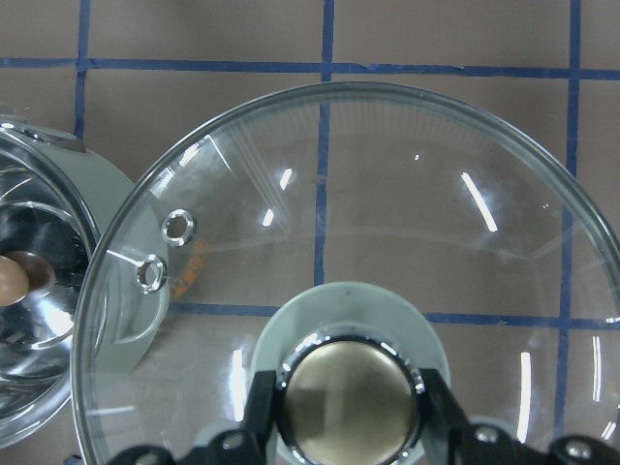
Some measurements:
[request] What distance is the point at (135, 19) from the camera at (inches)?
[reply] Around 17.2 in
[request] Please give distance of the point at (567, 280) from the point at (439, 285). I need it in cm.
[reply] Around 11.8 cm
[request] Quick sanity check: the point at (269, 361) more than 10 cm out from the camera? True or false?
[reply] True
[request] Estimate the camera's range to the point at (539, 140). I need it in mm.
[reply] Around 423 mm
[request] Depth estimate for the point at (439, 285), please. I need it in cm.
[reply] Around 43.0 cm
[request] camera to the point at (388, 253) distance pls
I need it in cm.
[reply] Around 43.1 cm
